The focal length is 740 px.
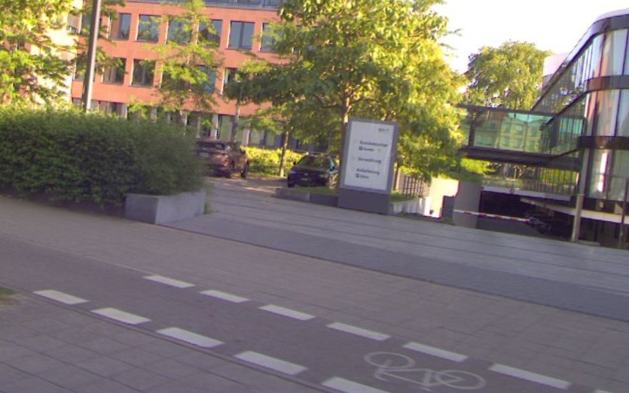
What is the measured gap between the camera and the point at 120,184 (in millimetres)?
11942

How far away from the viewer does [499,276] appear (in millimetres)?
11187

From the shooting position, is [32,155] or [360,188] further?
[360,188]

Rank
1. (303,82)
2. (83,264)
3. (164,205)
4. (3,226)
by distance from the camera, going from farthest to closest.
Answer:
(303,82) → (164,205) → (3,226) → (83,264)

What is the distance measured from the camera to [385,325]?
699 centimetres

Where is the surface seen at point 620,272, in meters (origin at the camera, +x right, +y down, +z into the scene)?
(5.51, 1.31, 14.30)

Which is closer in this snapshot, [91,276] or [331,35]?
[91,276]

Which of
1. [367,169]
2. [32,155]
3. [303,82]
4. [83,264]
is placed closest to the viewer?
[83,264]

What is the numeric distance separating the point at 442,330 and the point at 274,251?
13.8 feet

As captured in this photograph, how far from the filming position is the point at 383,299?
8.19 m

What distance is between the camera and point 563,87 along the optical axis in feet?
228

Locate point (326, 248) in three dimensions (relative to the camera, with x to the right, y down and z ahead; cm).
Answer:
(16, 78, 1180)

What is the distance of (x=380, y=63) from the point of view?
24101 millimetres

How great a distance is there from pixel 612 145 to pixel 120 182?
43.5 meters

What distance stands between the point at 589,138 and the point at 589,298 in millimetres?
43844

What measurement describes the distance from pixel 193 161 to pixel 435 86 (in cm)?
1472

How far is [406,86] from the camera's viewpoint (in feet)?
67.5

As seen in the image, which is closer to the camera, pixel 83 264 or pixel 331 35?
pixel 83 264

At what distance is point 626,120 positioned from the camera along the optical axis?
49607 millimetres

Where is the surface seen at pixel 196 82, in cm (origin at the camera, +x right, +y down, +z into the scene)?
(-652, -603, 4029)

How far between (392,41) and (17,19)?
10405 millimetres

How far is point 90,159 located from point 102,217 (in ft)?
3.17

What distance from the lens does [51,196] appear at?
12.8 metres
